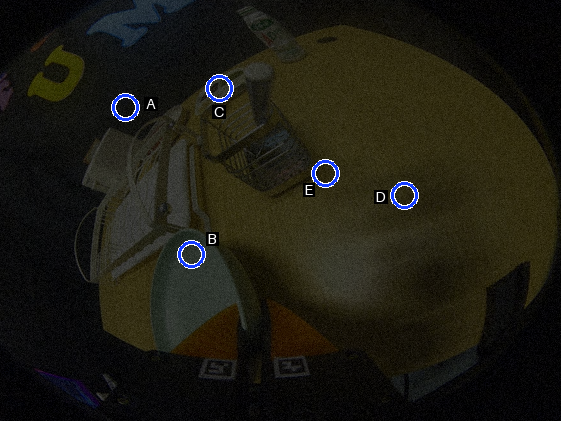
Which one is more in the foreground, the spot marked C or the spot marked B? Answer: The closer one is the spot marked B.
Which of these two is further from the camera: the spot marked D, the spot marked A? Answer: The spot marked A is further away.
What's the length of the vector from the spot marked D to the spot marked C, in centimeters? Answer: Estimated: 48.1 centimetres.
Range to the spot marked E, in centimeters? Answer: That's 20.8 centimetres.
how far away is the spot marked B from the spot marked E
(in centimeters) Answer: approx 16.7 centimetres
